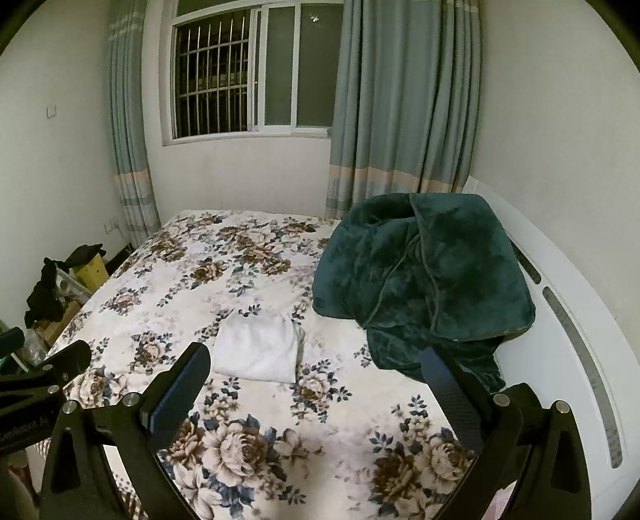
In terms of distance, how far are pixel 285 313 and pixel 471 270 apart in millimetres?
681

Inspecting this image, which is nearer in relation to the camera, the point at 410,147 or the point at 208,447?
the point at 208,447

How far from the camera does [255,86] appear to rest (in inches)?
56.40

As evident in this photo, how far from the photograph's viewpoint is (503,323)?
61.0 centimetres

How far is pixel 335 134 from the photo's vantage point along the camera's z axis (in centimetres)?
140.4

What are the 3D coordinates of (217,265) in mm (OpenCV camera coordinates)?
(-479, 27, 1142)

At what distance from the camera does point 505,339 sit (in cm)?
65.2

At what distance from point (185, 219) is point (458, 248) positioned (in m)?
1.543

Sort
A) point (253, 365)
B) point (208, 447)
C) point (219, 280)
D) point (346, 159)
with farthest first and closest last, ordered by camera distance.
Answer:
point (346, 159), point (219, 280), point (253, 365), point (208, 447)

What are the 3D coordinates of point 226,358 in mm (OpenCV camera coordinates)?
(-307, 324, 763)

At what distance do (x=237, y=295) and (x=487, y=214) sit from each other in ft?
3.389

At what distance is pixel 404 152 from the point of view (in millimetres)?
1429

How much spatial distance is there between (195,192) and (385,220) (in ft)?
4.793

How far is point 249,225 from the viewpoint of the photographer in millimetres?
1461

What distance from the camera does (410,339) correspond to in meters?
0.834

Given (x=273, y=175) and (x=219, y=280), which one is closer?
(x=219, y=280)

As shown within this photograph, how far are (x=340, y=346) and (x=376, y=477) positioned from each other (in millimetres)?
468

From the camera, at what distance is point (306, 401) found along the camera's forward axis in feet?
2.219

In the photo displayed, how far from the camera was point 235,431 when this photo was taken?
570 mm

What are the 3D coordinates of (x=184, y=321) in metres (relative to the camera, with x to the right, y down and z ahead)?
(-0.515, 0.232, 0.861)

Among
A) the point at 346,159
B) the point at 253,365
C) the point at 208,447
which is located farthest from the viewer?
the point at 346,159

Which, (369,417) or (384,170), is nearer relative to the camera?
(369,417)

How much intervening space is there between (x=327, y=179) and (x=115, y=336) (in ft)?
4.840
